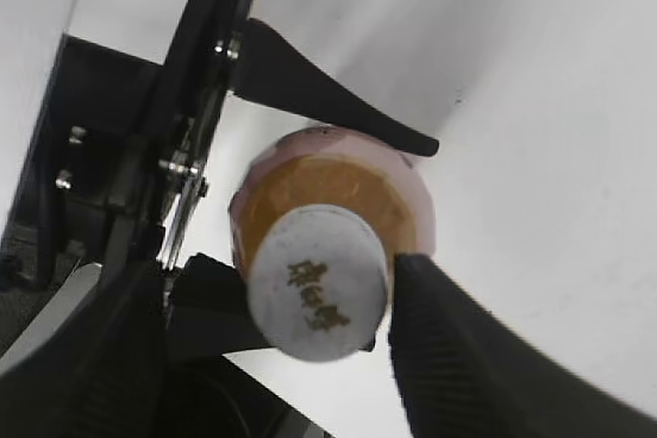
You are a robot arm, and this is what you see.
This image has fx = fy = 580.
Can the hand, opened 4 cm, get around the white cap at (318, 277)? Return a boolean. true
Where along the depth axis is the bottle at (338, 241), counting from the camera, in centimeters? 11.9 cm
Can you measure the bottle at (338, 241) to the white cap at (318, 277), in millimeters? 9 mm
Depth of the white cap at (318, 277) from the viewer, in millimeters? 118 mm
